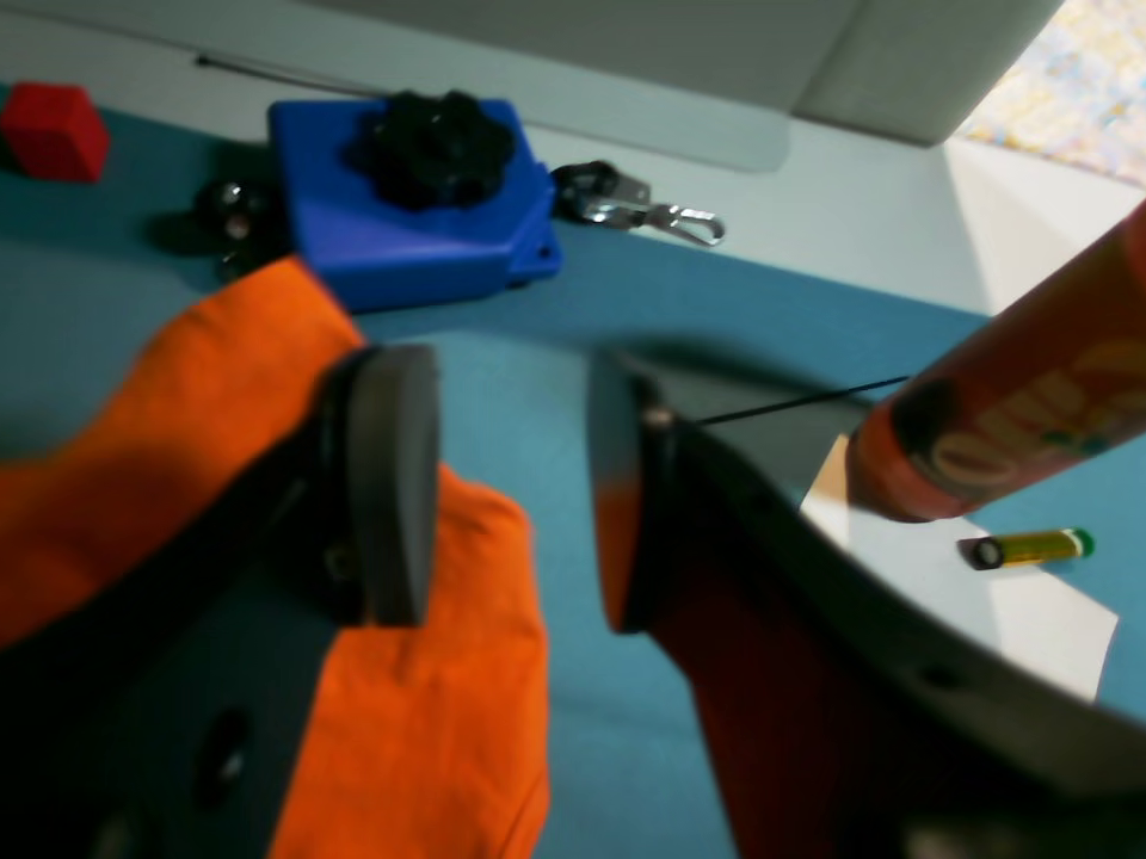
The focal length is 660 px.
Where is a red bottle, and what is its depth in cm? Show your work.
Position in the image: (1067, 382)
Edge pixels: (1037, 287), (1126, 440)
Size in the image = √((1126 - 1037)² + (440 - 287)²) = 177 px
Real size ≈ 5.9 cm
Distance from the camera = focal length · real size / size in the image = 660 · 5.9 / 177 = 22.0 cm
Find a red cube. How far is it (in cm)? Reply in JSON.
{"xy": [55, 129], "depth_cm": 30.0}
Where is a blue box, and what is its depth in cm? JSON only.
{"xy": [410, 203], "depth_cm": 29.0}
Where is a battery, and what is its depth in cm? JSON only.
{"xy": [1030, 548], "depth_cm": 29.0}
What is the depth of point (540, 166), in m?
0.317
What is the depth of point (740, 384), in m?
0.321
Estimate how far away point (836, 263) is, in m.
0.376
